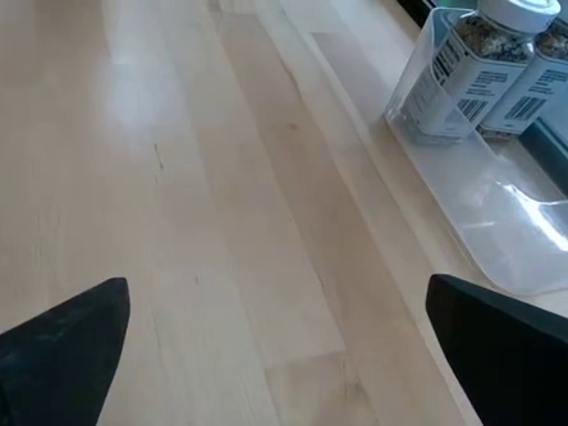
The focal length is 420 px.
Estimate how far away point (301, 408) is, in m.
0.19
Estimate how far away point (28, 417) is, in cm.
6.6
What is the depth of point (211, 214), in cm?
24.6
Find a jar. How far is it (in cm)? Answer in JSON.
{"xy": [484, 55], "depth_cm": 26.2}
